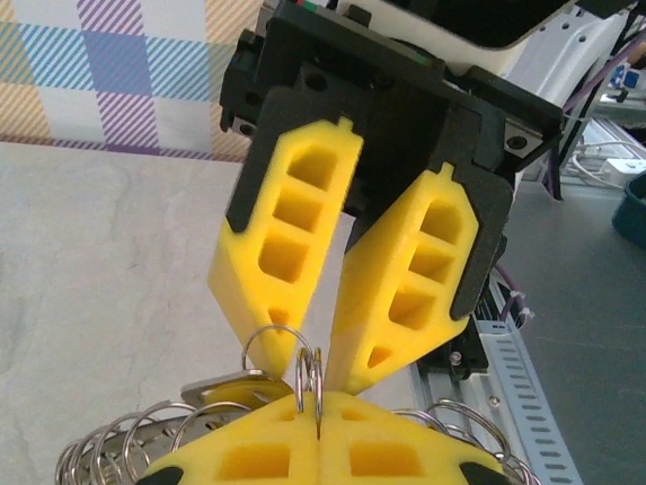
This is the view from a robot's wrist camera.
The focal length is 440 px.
Q: Which of these two is further from the camera: the spot at (268, 36), the spot at (8, 31)?
A: the spot at (8, 31)
Q: Hey, which is nearer the camera, the spot at (629, 20) or the spot at (612, 138)?
A: the spot at (629, 20)
Q: Please report the distance between the lens and the spot at (205, 46).
A: 635 mm
Q: Based on this photo, what's the distance between the spot at (612, 138) and the spot at (8, 31)?
A: 1072 mm
Q: I want to know how far the spot at (111, 42) is from the camera.
A: 630 mm
Q: Work out how far the spot at (559, 326) is from the camera's viewpoint.
A: 492 mm
